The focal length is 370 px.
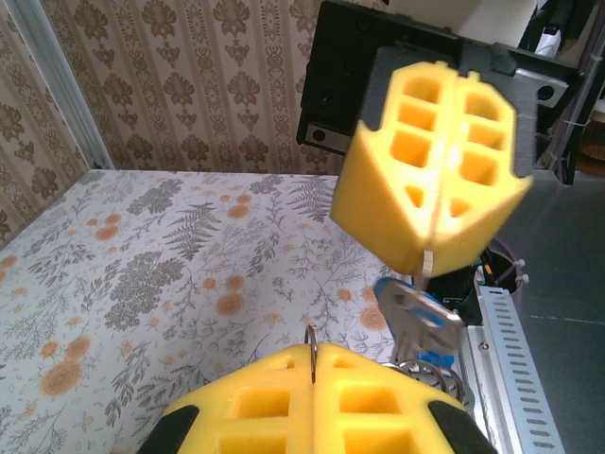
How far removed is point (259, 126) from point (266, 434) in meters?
0.78

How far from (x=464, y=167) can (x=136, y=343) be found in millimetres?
492

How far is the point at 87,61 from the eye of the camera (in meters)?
0.75

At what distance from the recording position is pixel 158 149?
0.87 metres

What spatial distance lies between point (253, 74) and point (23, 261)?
530 mm

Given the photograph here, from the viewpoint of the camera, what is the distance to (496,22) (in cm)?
13.2

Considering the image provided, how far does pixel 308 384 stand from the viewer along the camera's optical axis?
71 millimetres

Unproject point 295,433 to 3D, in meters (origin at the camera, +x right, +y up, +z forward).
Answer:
(-0.002, -0.032, 0.057)

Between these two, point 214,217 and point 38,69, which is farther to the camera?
point 38,69

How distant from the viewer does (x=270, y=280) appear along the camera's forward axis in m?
0.55

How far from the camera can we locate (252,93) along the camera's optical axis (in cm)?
74.3

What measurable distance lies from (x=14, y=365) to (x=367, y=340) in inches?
17.77

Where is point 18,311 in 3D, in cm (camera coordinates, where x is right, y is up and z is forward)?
(-42.1, -12.3, 53.4)

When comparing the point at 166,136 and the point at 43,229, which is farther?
the point at 166,136

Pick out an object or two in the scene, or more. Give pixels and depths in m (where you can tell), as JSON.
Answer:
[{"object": "keyring", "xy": [312, 339]}, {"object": "blue-headed key", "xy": [414, 314], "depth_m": 0.096}]

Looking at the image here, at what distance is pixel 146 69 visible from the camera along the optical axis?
0.75 metres

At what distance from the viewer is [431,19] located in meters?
0.14

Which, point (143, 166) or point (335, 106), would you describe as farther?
point (143, 166)
